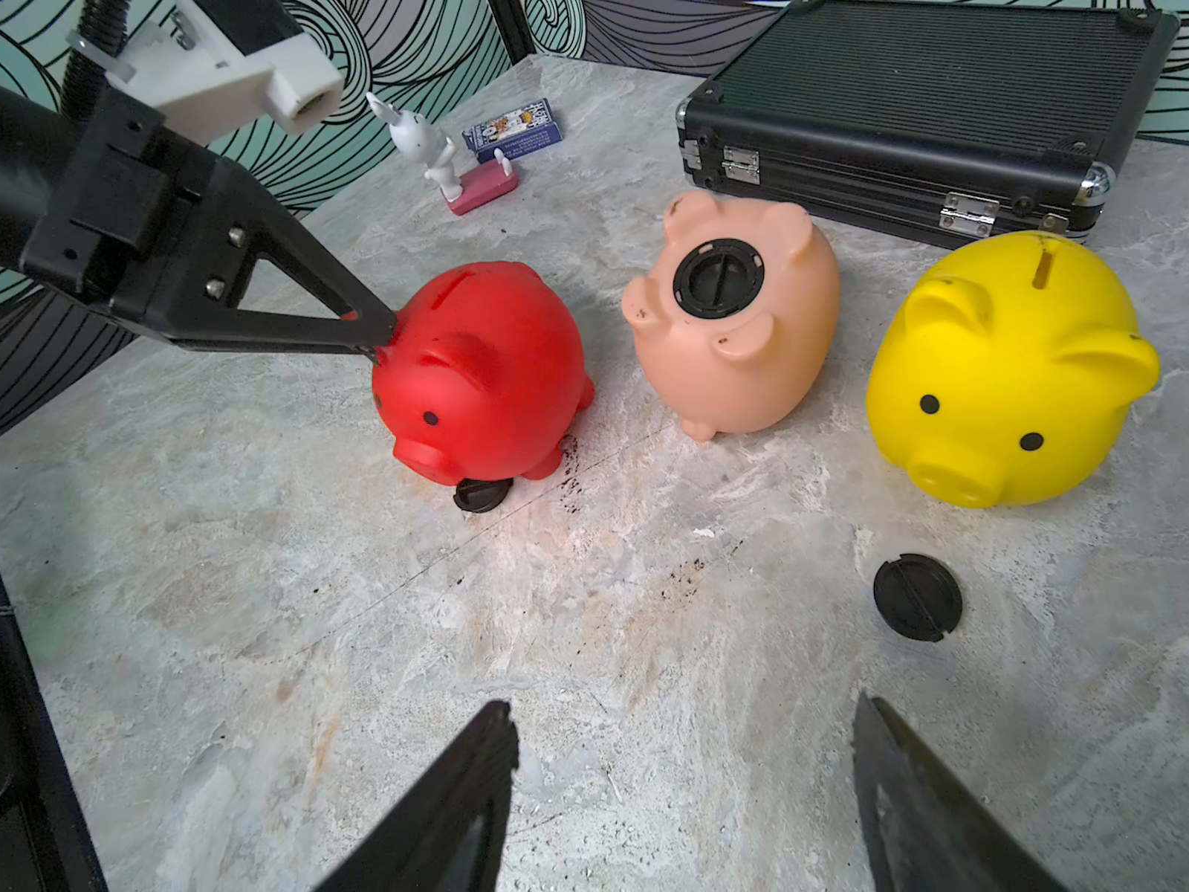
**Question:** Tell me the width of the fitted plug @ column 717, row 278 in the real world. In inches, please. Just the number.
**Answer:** 1.7

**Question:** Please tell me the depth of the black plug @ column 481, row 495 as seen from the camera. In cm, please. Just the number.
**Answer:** 30.7

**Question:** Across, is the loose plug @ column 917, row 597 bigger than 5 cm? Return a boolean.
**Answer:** false

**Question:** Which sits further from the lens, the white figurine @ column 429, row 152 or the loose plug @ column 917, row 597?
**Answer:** white figurine

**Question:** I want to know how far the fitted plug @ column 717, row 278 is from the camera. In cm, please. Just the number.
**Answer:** 24.1

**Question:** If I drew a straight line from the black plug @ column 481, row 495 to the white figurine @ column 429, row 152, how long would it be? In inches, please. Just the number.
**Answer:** 13.0

